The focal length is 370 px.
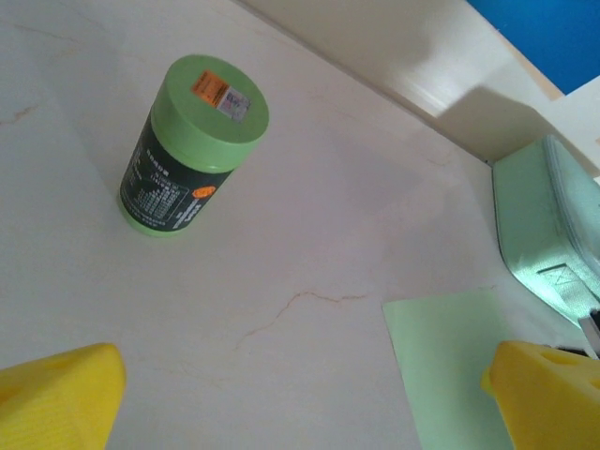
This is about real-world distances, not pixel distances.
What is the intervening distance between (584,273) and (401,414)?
31.7 centimetres

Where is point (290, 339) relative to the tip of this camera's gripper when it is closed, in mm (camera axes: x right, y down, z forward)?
(-9, 46, 163)

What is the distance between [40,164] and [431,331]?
1.095 ft

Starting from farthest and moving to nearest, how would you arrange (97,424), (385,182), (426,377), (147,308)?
(385,182) → (426,377) → (147,308) → (97,424)

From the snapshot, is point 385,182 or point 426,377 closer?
point 426,377

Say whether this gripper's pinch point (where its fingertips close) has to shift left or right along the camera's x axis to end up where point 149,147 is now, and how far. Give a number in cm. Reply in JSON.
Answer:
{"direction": "left", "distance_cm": 7.2}

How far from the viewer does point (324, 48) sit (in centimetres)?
45.9

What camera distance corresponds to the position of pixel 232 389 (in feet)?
0.72

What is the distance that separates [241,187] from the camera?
0.938ft

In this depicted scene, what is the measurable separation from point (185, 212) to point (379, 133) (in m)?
0.29

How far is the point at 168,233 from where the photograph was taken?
22.9cm

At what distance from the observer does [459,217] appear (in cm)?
46.2

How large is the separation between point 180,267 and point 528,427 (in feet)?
0.65

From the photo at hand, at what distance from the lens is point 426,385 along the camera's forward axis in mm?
314

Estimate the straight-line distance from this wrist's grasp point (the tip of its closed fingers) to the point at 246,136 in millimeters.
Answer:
104

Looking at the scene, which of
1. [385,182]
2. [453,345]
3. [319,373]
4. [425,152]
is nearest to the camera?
[319,373]

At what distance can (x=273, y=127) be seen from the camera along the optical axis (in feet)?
1.10

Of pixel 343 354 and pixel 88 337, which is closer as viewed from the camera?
pixel 88 337

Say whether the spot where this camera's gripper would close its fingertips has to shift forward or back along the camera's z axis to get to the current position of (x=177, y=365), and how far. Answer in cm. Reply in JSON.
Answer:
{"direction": "forward", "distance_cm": 11.5}

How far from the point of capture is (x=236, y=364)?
0.749 feet

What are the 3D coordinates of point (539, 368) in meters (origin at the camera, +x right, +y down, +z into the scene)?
(0.049, 0.030, 0.075)

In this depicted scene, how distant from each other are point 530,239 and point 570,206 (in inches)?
2.37

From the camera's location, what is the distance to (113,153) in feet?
0.78

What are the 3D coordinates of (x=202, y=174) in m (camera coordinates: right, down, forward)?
(-0.046, -0.023, 0.173)

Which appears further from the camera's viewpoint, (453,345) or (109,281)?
(453,345)

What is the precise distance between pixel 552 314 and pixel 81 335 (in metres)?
0.56

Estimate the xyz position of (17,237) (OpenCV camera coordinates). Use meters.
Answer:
(-0.147, 0.007, 0.189)
